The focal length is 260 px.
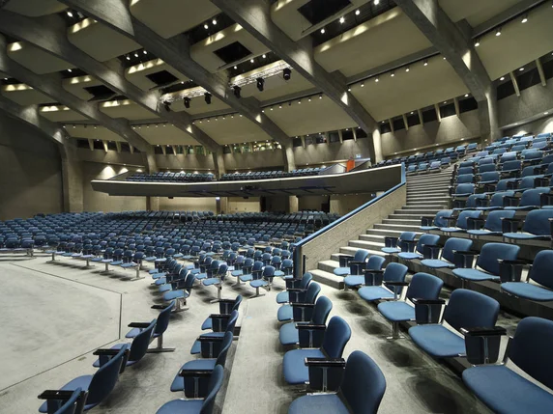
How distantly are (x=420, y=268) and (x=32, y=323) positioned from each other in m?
7.18

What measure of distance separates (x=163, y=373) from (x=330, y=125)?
65.2ft

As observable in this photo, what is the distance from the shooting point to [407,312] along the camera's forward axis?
2974 mm

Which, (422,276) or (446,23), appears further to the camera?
(446,23)

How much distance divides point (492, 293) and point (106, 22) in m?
15.0

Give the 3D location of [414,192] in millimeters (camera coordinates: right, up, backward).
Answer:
(4742, 499, -9126)

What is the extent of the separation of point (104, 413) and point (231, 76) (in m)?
18.1

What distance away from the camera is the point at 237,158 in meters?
26.0

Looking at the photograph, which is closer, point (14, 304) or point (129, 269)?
point (14, 304)

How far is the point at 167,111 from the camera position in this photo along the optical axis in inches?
791

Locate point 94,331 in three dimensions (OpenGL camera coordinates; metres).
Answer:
(-3.24, -2.22, -4.64)

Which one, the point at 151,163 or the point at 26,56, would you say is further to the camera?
the point at 151,163

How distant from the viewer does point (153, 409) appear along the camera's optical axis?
270cm

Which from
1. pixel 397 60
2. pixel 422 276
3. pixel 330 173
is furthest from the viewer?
pixel 330 173

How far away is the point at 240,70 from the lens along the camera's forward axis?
56.0 ft

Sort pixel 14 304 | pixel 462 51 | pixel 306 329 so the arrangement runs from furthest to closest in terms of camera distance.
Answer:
pixel 462 51 > pixel 14 304 > pixel 306 329

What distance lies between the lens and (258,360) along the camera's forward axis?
3.02 metres

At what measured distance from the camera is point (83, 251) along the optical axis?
32.8 feet

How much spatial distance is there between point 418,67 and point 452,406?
15.5 metres

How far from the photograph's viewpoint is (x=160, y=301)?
6.16m

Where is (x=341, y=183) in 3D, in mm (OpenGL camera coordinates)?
(3966, 1413, -16078)

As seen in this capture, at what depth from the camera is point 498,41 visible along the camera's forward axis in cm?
1133

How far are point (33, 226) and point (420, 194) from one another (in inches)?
770
